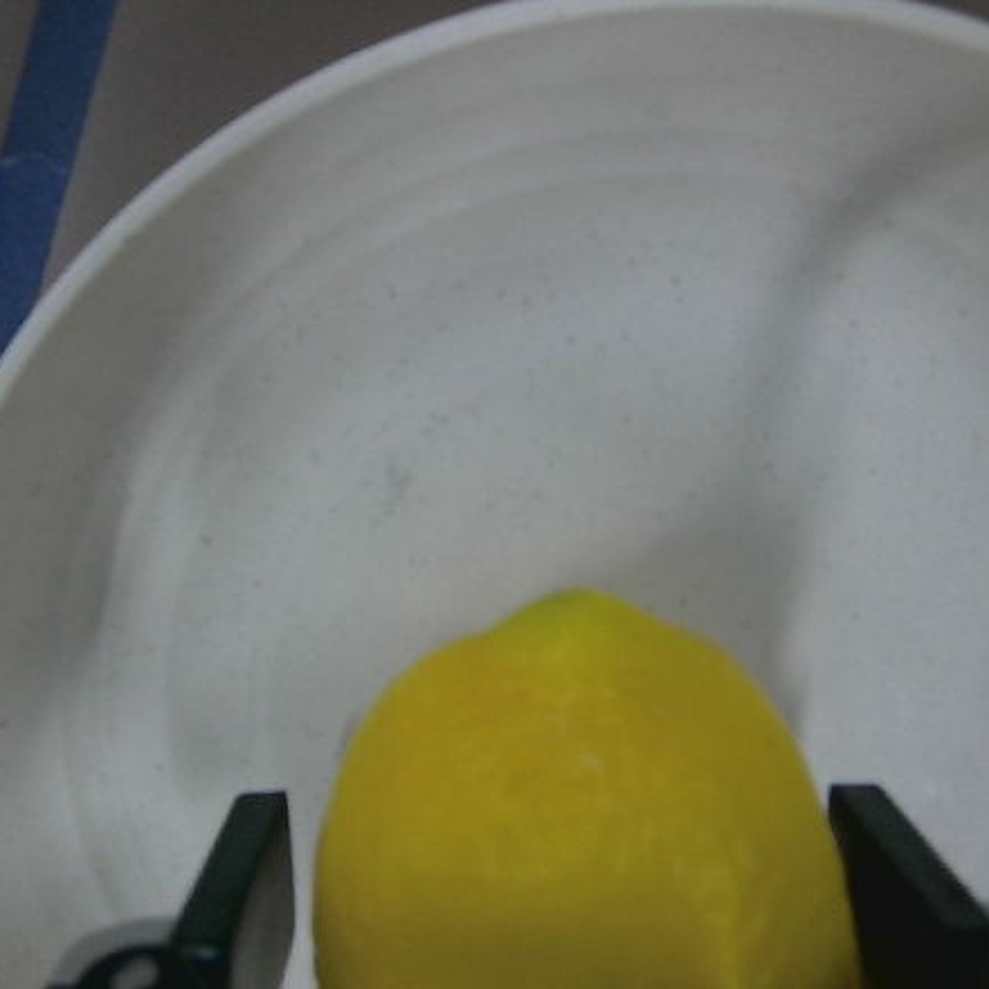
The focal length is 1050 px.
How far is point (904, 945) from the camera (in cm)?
12.1
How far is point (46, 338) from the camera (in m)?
0.120
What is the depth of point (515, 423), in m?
0.146
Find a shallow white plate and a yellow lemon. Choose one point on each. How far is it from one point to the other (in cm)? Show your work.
Shallow white plate: pixel (652, 315), depth ≈ 14.2 cm
Yellow lemon: pixel (585, 810), depth ≈ 10.8 cm
Difference in the image plane ≈ 5.7 cm
Depth difference = 14.2 − 10.8 = 3.4 cm
Distance = √(difference in the image plane² + depth difference²) = √(5.7² + 3.4²) = 6.6 cm
